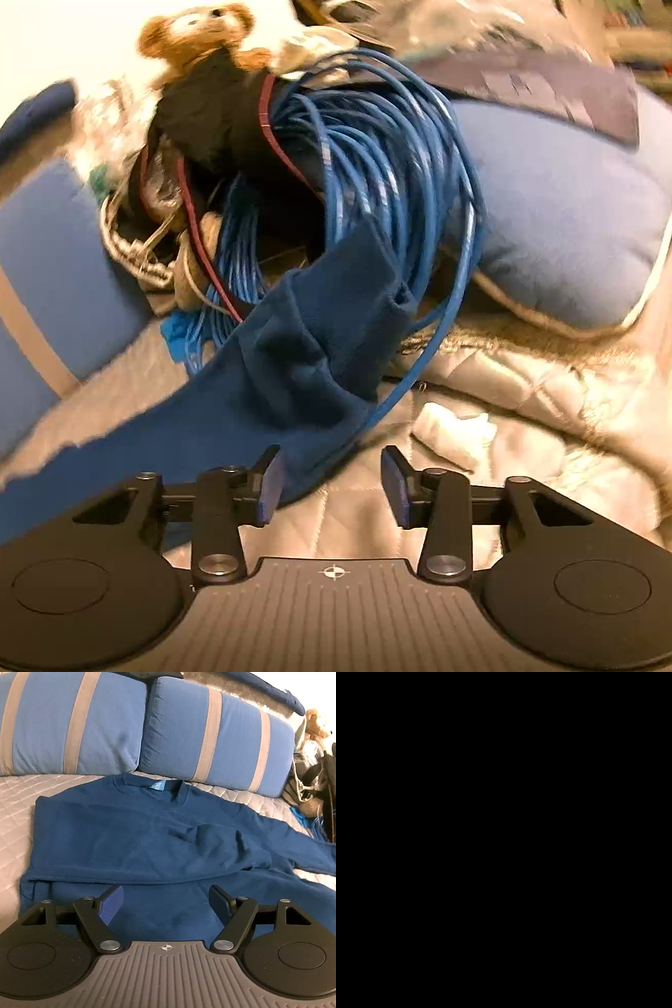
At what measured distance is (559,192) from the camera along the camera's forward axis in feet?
0.642

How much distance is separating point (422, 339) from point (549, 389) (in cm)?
8.1

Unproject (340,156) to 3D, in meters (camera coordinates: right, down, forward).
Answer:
(0.003, -0.121, 0.240)

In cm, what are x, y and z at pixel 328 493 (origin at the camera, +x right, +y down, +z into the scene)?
(-0.4, 8.9, 20.4)

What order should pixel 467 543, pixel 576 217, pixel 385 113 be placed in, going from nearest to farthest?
pixel 467 543
pixel 576 217
pixel 385 113

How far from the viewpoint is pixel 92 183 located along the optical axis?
19.89 inches

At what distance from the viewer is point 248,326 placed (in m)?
0.245

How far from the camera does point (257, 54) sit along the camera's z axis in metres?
0.491

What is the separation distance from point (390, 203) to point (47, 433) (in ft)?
1.641

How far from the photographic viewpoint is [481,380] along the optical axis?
8.43 inches

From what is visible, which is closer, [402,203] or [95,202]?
[402,203]

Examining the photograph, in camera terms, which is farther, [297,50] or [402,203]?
[297,50]

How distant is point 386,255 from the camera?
0.623ft

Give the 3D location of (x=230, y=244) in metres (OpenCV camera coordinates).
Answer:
(-0.107, -0.096, 0.377)

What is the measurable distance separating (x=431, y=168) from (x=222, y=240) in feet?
0.770

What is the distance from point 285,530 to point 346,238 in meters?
0.163

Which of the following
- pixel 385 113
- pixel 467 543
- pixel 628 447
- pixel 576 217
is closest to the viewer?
pixel 467 543

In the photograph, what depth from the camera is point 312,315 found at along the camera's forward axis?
209 millimetres

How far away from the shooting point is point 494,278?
0.210m

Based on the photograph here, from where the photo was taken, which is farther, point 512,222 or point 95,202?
point 95,202

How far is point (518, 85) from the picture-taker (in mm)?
249

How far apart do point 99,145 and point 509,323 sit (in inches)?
28.61

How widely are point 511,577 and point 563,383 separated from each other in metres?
0.172
